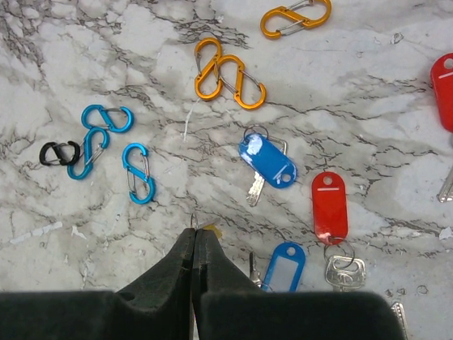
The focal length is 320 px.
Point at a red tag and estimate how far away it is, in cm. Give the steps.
Pixel: (450, 70)
Edge pixels: (450, 53), (450, 131)
Size in pixels = 131 − 53 = 78 px
Actual size ≈ 4.6 cm
Distance from the camera = focal length × actual size / size in pixels = 320 × 4.6 / 78 = 18.9 cm
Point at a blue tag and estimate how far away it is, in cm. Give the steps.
Pixel: (262, 155)
Edge pixels: (244, 138), (292, 183)
Size in pixels = √((292 − 244)² + (183 − 138)²) = 66 px
Actual size ≈ 4.7 cm
Distance from the camera = focal length × actual size / size in pixels = 320 × 4.7 / 66 = 22.8 cm
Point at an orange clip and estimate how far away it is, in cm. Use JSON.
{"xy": [284, 11], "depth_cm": 23.6}
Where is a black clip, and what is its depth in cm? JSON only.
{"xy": [57, 147], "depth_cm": 29.0}
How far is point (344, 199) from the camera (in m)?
0.21
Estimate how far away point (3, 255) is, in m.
0.30
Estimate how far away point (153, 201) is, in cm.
25.7
